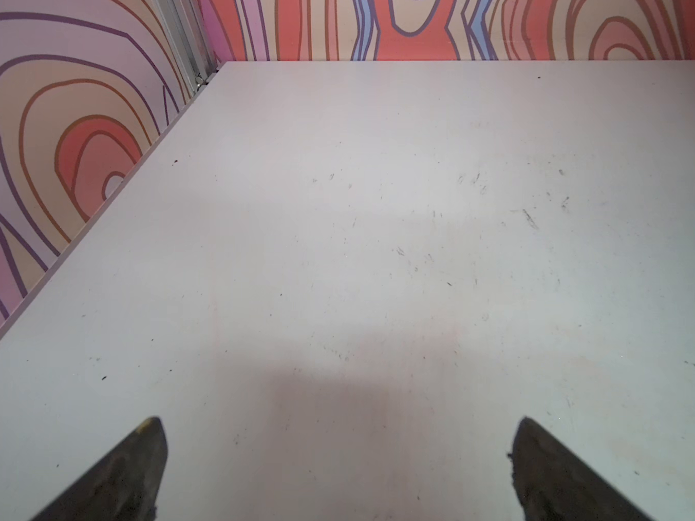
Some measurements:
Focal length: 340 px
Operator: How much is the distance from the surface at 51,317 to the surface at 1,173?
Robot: About 0.132 meters
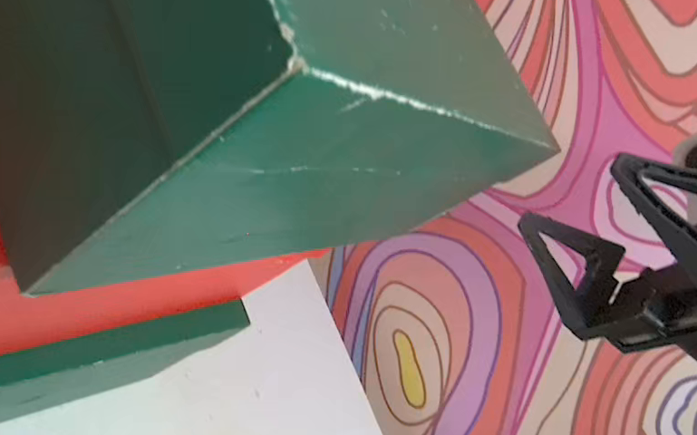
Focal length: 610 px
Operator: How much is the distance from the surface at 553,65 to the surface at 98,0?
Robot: About 0.672 meters
